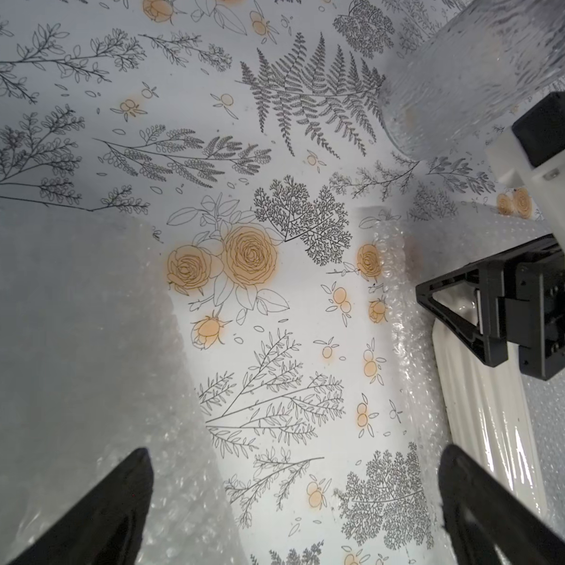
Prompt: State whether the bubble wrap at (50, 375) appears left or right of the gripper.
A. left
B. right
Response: A. left

